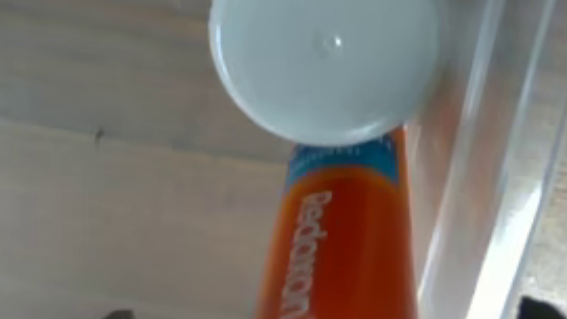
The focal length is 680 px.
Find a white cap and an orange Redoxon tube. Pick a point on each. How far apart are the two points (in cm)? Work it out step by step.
White cap: pixel (328, 19), depth ~ 8.1 cm
Orange Redoxon tube: pixel (337, 317), depth ~ 8.5 cm
Difference across the image ~ 3.7 cm
Depth difference = 8.5 - 8.1 = 0.4 cm
Total distance = sqrt(difference across the image**2 + depth difference**2) = sqrt(3.7**2 + 0.4**2) = 3.7 cm
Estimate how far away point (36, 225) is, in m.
0.241
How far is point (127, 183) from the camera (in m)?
0.229
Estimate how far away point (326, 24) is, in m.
0.081
